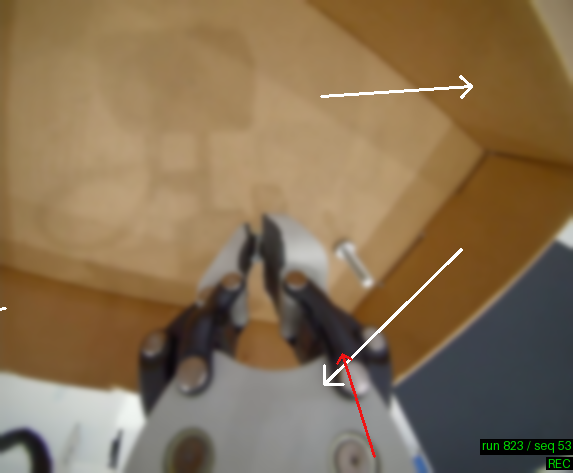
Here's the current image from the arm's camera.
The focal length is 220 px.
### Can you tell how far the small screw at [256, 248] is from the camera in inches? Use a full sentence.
The camera is separated from the small screw at [256, 248] by 4.9 in.

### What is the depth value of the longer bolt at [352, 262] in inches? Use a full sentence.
The longer bolt at [352, 262] sits 5.8 in from the camera.

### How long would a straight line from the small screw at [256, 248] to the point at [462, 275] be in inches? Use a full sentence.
The Euclidean distance from the small screw at [256, 248] to the point at [462, 275] measures 5.4 in.

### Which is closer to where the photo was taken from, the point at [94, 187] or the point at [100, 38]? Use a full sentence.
Of the point at [94, 187] and the point at [100, 38], the lower depth value goes to the point at [100, 38].

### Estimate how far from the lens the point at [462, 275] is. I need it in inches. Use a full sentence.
The point at [462, 275] is at a depth of 5.3 in.

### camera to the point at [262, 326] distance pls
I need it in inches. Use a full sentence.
The point at [262, 326] lies at roughly 7.4 in from the camera.

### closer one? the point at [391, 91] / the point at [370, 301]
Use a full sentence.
In the depth comparison of the point at [391, 91] and the point at [370, 301], the closer one is the point at [391, 91].

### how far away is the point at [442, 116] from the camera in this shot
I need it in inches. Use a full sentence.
The picture puts the point at [442, 116] at a depth of 4.8 in.

